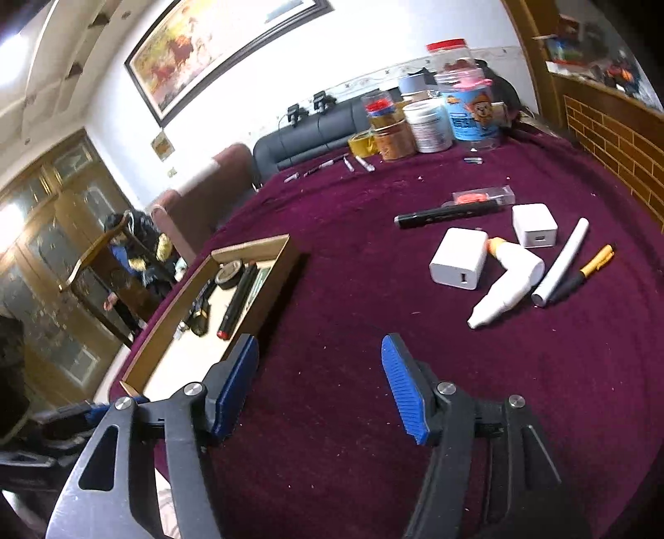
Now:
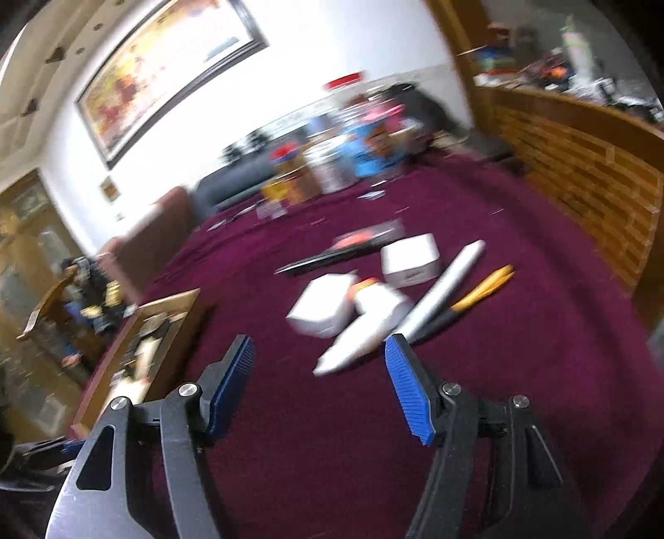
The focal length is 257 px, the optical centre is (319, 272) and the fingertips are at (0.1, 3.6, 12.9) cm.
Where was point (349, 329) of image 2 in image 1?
[495, 282]
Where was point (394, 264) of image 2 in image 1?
[524, 225]
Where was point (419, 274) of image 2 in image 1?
[543, 239]
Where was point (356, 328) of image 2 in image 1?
[502, 283]
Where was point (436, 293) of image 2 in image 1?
[562, 259]
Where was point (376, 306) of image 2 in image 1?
[518, 262]
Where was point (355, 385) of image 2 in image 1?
[503, 339]
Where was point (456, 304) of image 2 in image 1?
[577, 273]
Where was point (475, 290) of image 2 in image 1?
[589, 263]
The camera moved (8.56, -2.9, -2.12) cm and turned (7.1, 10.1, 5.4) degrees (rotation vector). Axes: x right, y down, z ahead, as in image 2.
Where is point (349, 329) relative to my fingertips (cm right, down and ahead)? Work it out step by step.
Same point in image 1: (495, 282)
Lens distortion: too large to triangulate
Depth ≈ 21.7 cm
Right of the camera = (x - centre x) * depth / focal length = (349 - 319) * 21.7 / 257 = 2.5 cm
Down from the camera = (y - centre y) * depth / focal length = (329 - 272) * 21.7 / 257 = 4.8 cm
From the fingertips = (right, down, depth) - fingertips = (2.5, 4.8, 21.7) - (0.1, 3.6, 12.9) = (2.4, 1.2, 8.8) cm
Would closing now pinch that exact spot? no
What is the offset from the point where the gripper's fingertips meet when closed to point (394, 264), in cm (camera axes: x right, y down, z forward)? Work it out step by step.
Same point in image 1: (524, 225)
Lens distortion: too large to triangulate
Depth ≈ 24.9 cm
Right of the camera ≈ 7.6 cm
Down from the camera ≈ -0.8 cm
From the fingertips = (right, down, depth) - fingertips = (7.6, -0.8, 24.9) - (0.1, 3.6, 12.9) = (7.5, -4.4, 12.0) cm
Would closing now pinch that exact spot? no
